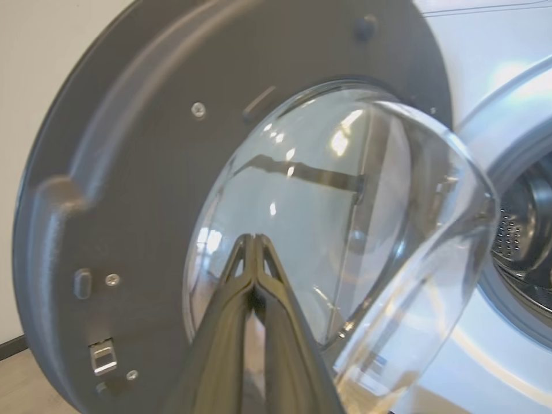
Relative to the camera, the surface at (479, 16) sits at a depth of 0.327 meters.
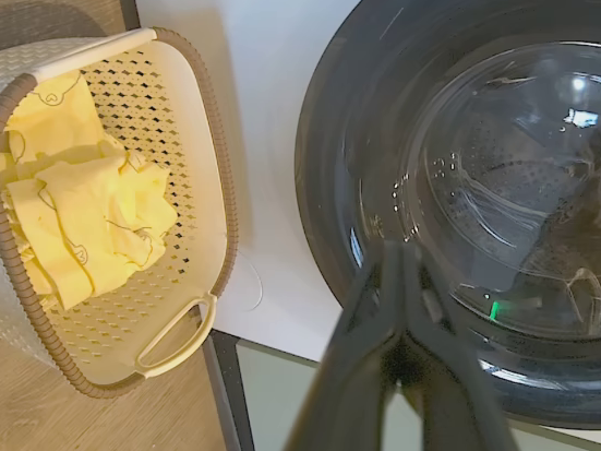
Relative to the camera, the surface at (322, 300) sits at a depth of 0.667 meters.
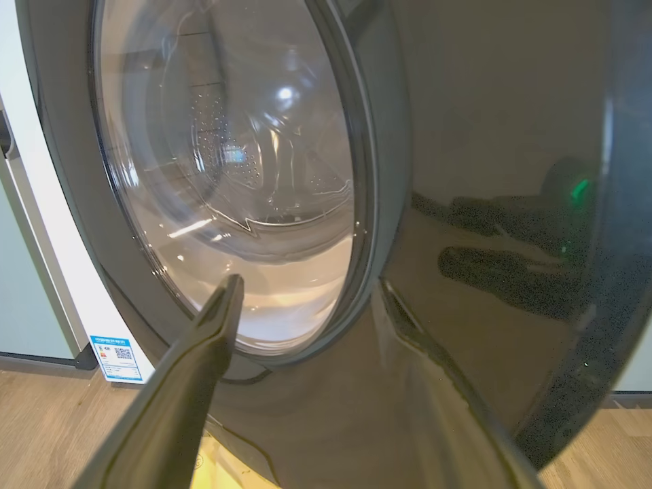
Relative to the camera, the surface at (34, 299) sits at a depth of 0.479 meters.
